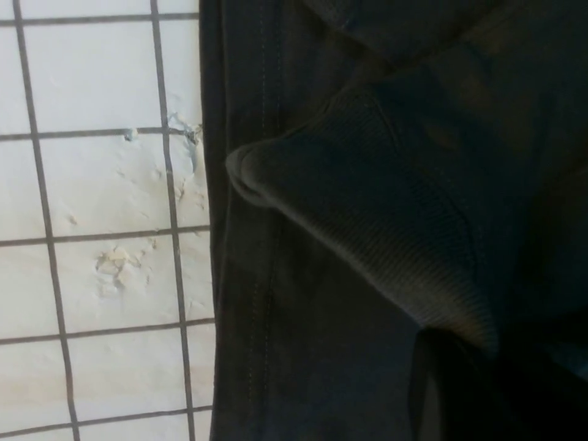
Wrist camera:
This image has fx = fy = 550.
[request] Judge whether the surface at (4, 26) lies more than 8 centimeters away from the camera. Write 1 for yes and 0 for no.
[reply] 1
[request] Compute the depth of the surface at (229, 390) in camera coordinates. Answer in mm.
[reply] 227
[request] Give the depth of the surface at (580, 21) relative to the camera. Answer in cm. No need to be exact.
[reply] 21
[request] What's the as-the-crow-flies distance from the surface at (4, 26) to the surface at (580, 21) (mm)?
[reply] 209
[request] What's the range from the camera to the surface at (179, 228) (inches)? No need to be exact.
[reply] 8
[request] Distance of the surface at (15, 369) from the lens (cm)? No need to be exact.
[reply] 21
